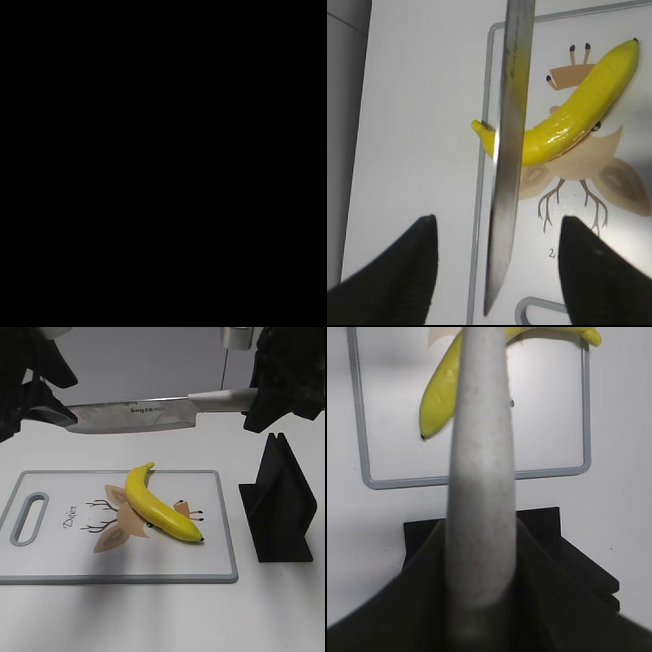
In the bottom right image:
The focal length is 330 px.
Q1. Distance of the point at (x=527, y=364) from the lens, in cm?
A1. 31.0 centimetres

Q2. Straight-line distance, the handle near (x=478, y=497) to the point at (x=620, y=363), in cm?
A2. 30.7 centimetres

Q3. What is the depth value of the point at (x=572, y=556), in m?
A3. 0.292 metres

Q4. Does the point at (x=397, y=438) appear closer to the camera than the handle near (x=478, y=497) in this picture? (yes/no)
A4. no

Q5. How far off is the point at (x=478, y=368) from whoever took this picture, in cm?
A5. 8.3 centimetres

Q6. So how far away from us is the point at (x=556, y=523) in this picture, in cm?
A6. 34.2 centimetres

